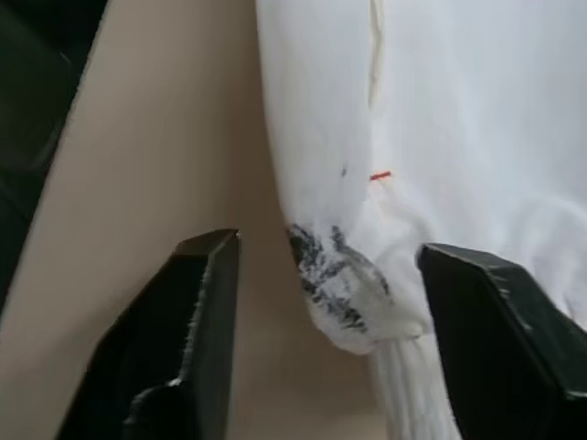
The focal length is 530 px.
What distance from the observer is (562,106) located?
5.64 inches

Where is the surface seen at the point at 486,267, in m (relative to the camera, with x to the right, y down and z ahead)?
(0.029, 0.007, 0.078)

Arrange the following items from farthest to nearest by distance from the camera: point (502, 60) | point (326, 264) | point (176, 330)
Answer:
point (502, 60)
point (326, 264)
point (176, 330)

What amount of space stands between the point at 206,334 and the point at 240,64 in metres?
0.08

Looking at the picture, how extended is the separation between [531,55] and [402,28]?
4.2 centimetres

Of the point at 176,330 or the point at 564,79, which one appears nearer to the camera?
the point at 176,330

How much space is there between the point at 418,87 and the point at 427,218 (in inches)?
1.28

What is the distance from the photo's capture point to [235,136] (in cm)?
12.7

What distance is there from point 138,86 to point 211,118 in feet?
0.06

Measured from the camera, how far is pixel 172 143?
125mm

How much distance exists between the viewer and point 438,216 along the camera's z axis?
0.12 metres

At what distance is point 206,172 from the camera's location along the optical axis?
0.13m

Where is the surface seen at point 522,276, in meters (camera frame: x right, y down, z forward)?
(0.034, 0.008, 0.077)

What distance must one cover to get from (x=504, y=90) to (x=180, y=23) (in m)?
0.09

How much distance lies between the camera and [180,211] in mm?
125

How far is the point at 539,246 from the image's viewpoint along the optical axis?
12.9 centimetres

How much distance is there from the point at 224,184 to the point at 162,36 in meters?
0.04

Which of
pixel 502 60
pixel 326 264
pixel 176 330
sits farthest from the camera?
pixel 502 60

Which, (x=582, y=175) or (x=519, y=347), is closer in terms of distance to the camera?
(x=519, y=347)

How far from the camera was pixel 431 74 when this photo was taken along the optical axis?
13.1 cm

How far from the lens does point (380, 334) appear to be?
105 millimetres

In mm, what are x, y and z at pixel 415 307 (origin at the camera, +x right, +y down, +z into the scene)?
(24, 17, 105)

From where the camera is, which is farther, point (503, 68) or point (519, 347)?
point (503, 68)
